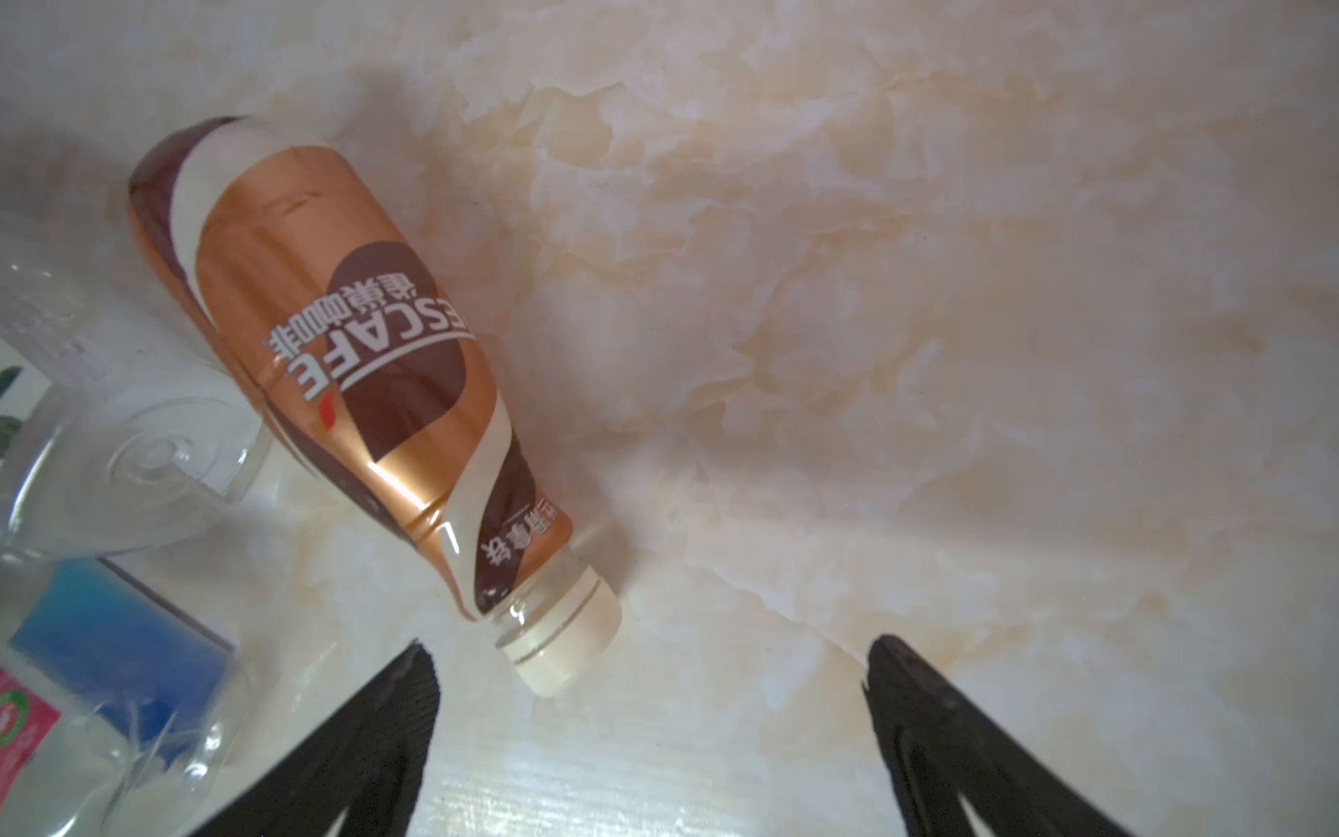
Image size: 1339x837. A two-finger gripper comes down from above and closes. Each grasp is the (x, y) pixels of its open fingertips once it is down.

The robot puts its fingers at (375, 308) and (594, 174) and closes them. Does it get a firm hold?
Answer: No

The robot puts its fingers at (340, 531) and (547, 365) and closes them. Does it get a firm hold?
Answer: Yes

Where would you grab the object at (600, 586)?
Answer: [[332, 495], [514, 338]]

